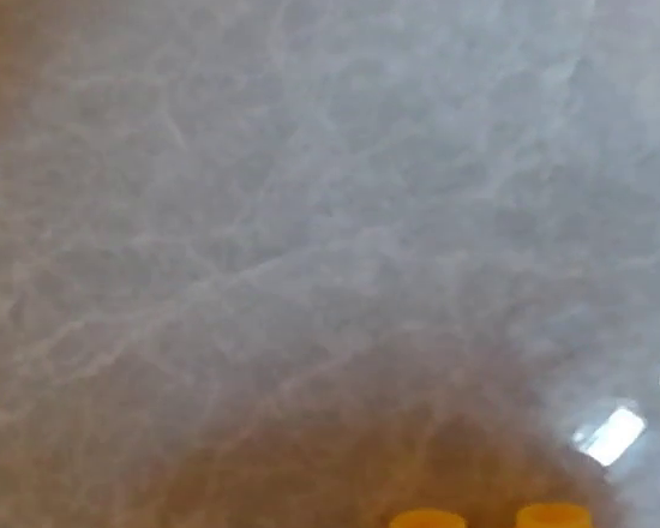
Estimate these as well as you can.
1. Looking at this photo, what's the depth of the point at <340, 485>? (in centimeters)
10.1
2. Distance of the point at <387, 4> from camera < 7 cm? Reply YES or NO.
NO
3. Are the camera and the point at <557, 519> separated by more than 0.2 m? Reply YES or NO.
NO
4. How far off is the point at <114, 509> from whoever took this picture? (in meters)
0.100
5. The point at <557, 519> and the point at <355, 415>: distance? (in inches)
1.1
